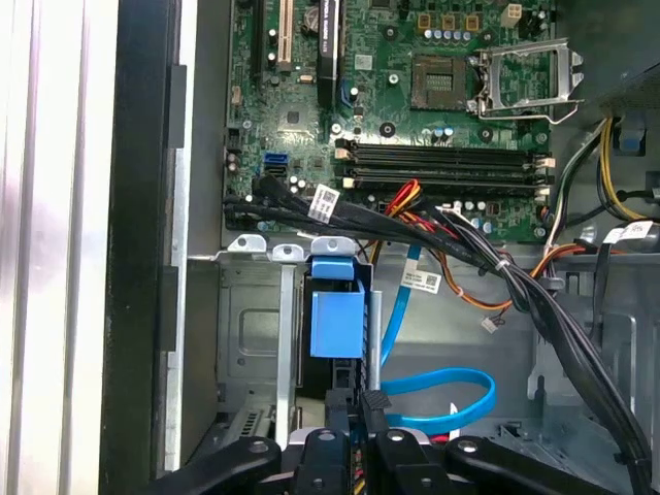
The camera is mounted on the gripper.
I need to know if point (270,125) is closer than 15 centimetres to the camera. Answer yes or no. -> no
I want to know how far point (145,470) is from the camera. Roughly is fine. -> about 15 centimetres
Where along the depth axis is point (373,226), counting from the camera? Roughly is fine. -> about 24 centimetres
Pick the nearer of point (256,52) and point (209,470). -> point (209,470)
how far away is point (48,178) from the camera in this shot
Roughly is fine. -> about 32 centimetres
